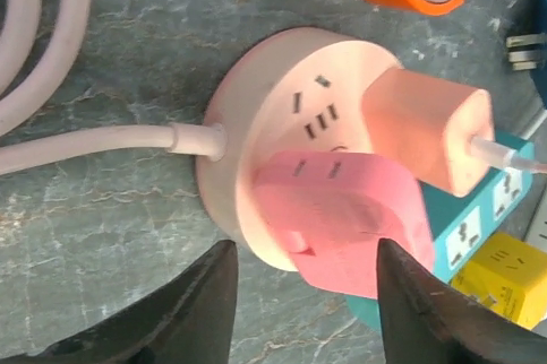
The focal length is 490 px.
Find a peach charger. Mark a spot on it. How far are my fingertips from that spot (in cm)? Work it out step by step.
Where the fingertips would meet: pixel (304, 249), depth ~ 14.9 cm
Peach charger: pixel (425, 124), depth ~ 17.6 cm
Ahead = object depth - fingertip depth = 17.6 - 14.9 = 2.7 cm
Right of the fingertips ~ 4.3 cm
Down from the fingertips ~ -4.1 cm
Total distance = sqrt(ahead**2 + right**2 + down**2) = sqrt(2.7**2 + 4.3**2 + (-4.1)**2) = 6.5 cm
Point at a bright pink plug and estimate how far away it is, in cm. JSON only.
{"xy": [339, 215], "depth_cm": 15.6}
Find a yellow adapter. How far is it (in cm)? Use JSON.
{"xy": [507, 277], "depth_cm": 35.9}
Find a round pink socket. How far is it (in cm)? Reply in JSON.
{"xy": [271, 102], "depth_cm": 16.8}
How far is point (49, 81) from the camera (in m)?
0.129
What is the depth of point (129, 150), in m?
0.172
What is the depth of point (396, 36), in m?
0.241
